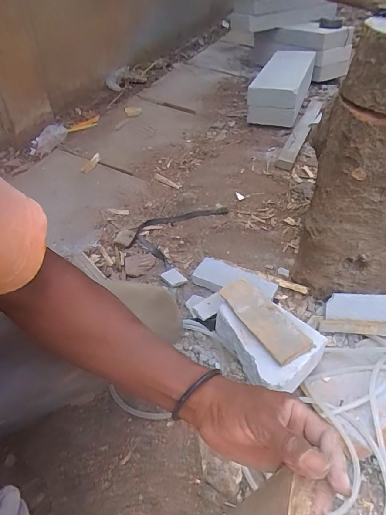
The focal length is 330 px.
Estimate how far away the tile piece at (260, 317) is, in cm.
65.3
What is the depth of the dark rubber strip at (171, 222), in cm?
101.5
